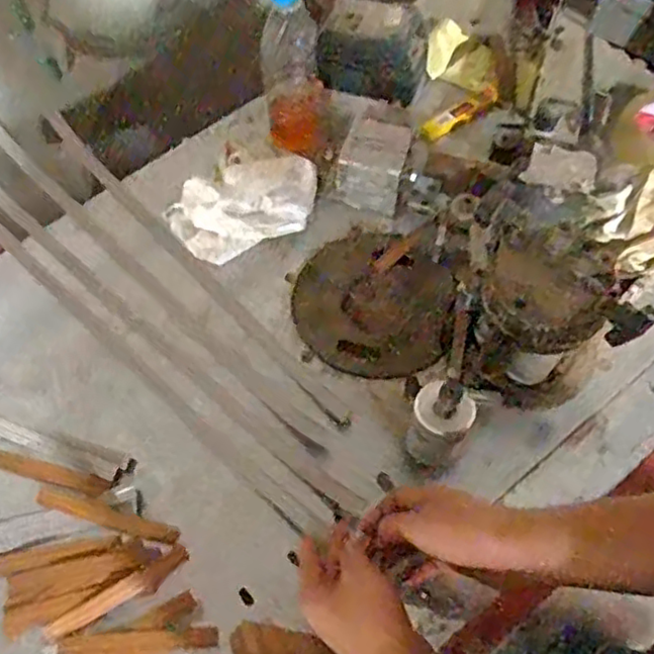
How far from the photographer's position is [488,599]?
48.8 centimetres

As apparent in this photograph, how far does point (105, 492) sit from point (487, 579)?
39.1 centimetres

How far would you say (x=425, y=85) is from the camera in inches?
37.42

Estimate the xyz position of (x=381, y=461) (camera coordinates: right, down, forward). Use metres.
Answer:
(0.056, 0.141, 0.696)

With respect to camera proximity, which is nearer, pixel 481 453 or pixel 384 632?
pixel 384 632

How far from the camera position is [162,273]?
2.637 ft

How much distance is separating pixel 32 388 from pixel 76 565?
0.678ft

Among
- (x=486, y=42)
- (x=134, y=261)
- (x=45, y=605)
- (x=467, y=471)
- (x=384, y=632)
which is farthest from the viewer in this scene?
(x=486, y=42)

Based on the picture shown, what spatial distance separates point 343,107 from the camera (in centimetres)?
91.0

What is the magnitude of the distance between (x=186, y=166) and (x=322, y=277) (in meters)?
0.250

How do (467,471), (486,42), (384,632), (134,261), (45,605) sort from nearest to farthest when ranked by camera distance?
1. (384,632)
2. (45,605)
3. (467,471)
4. (134,261)
5. (486,42)

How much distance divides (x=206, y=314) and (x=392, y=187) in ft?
0.871

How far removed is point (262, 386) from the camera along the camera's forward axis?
73.2 centimetres

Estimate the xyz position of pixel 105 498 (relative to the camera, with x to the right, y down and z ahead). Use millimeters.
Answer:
(-229, 178, 668)

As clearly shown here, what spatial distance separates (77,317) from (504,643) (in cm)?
57.1

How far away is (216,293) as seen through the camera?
78.9 centimetres

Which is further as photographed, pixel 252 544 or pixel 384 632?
pixel 252 544

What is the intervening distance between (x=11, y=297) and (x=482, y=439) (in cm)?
56.7

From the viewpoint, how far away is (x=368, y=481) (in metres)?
0.683

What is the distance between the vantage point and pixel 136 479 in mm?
679

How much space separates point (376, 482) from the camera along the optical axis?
68.3 cm

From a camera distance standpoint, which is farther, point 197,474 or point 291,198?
point 291,198

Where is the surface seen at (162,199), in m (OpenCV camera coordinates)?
(-0.211, -0.161, 0.856)
